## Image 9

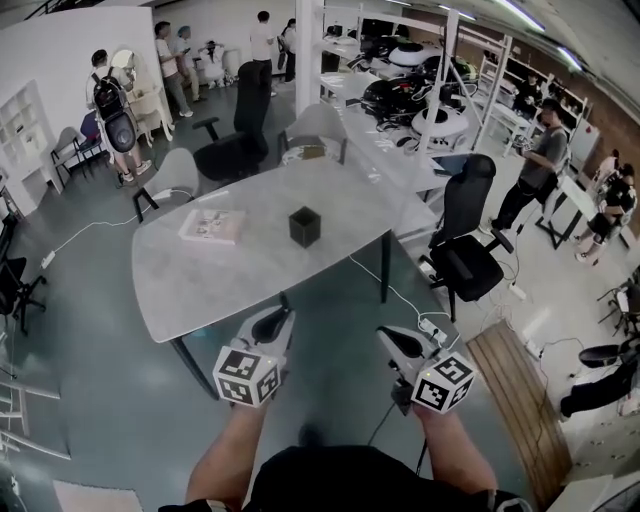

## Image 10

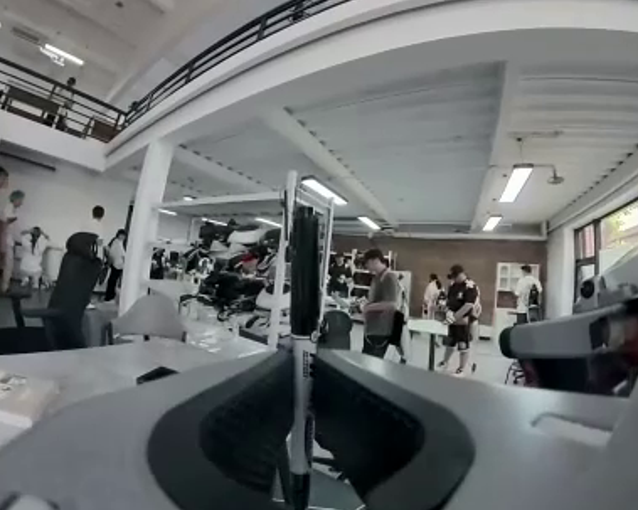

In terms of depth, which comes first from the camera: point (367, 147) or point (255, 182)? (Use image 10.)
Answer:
point (367, 147)
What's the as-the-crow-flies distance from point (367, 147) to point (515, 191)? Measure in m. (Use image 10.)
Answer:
1.94
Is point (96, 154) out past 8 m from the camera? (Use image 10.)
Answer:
No
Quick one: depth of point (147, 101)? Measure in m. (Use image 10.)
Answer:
3.61
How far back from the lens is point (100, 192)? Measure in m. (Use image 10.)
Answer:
4.28
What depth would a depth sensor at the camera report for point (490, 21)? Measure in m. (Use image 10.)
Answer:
0.89
